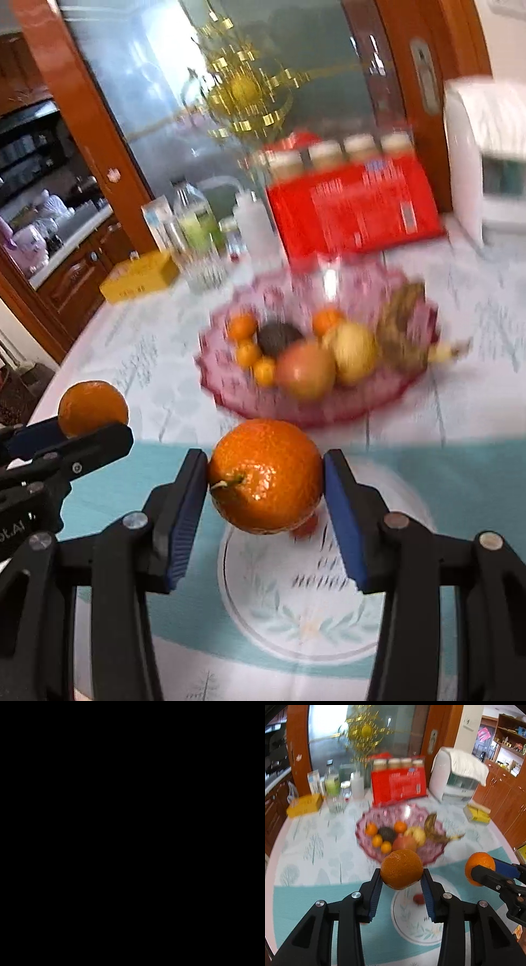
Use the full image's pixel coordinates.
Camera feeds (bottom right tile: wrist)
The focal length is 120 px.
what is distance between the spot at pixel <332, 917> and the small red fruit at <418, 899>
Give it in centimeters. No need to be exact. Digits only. 25
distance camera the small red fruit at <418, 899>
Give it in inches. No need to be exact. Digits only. 11
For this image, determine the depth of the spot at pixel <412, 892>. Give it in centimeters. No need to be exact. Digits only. 30
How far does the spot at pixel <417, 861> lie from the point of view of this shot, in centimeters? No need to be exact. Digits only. 11
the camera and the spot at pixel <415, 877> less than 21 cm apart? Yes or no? Yes.
